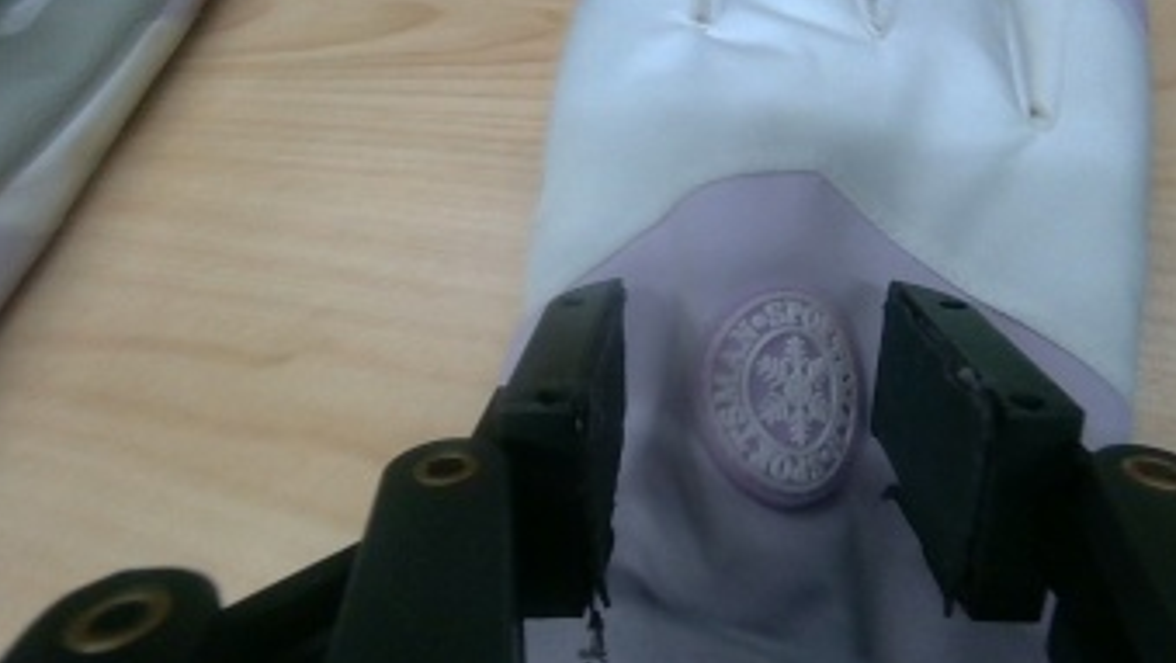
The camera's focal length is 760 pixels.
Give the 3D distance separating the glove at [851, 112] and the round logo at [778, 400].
About 4.2 cm.
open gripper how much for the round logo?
About 2.0 cm.
